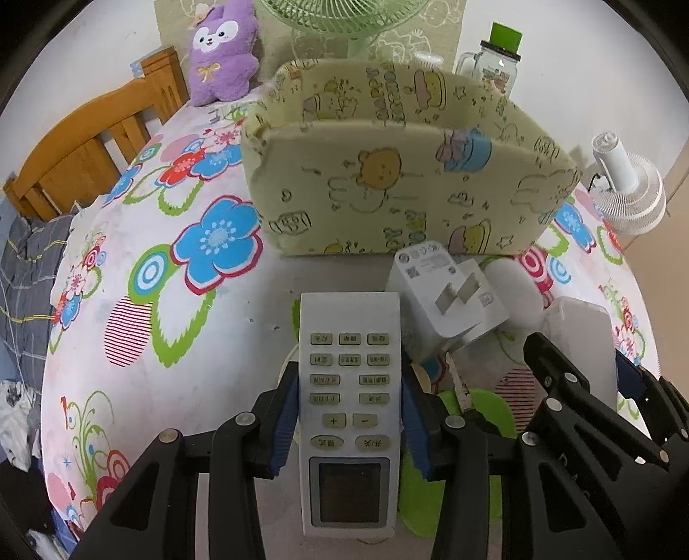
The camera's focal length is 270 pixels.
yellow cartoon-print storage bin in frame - yes
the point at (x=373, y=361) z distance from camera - 106mm
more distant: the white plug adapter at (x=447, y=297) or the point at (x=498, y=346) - the point at (x=498, y=346)
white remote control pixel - (x=350, y=339)
